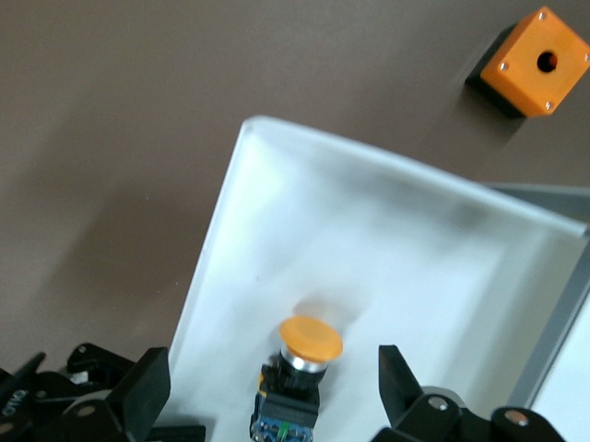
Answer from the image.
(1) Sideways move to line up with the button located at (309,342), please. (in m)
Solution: 0.018 meters to the right.
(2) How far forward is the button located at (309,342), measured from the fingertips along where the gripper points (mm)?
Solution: 30 millimeters.
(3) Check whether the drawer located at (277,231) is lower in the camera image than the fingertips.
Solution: No.
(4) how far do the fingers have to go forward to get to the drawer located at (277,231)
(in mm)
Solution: 56 millimeters.
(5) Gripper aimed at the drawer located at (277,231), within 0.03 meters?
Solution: No.
